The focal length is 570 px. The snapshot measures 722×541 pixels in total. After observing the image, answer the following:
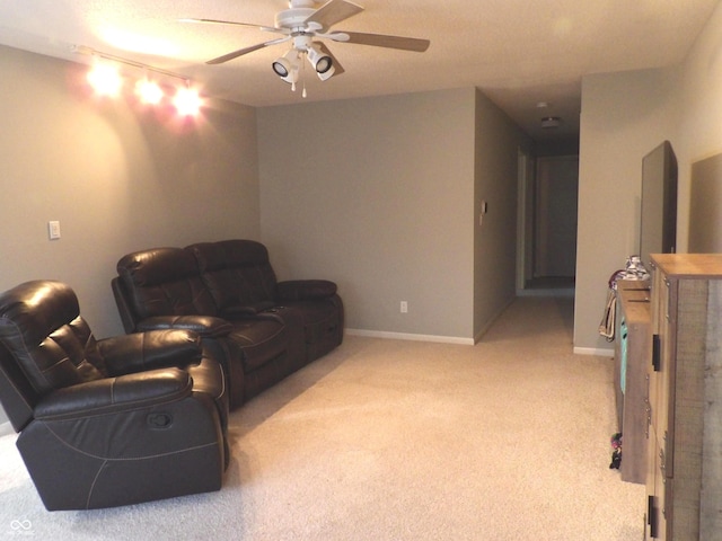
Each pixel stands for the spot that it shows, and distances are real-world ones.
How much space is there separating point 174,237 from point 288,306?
3.60 ft

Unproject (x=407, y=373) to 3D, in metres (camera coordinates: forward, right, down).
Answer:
(4.30, 0.35, 0.78)

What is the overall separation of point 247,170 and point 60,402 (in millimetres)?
3608

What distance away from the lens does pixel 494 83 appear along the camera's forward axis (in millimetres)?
4668

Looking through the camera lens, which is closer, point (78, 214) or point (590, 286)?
point (78, 214)

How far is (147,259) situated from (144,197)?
68 cm

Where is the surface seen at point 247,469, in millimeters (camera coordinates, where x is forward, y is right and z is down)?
(2826, -562, 988)

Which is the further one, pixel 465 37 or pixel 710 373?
pixel 465 37

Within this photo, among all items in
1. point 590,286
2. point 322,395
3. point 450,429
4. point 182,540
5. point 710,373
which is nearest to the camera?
point 710,373

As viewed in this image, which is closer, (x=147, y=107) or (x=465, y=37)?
(x=465, y=37)

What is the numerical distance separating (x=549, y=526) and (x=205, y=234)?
371 centimetres

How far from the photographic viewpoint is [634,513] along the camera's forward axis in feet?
7.80

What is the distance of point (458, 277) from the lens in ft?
16.7

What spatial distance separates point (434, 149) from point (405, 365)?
192cm

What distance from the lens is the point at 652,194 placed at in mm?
3514

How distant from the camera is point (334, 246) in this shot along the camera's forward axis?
18.2 feet

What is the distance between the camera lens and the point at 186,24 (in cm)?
299

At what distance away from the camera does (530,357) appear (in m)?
4.63

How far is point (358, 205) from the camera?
5.41 m

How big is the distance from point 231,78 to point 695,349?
3.80 m

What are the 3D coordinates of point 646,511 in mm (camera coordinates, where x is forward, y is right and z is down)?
(1950, 979, 824)

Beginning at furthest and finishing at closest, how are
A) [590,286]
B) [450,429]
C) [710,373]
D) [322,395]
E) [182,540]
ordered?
[590,286] → [322,395] → [450,429] → [182,540] → [710,373]

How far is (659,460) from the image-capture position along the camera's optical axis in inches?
64.1
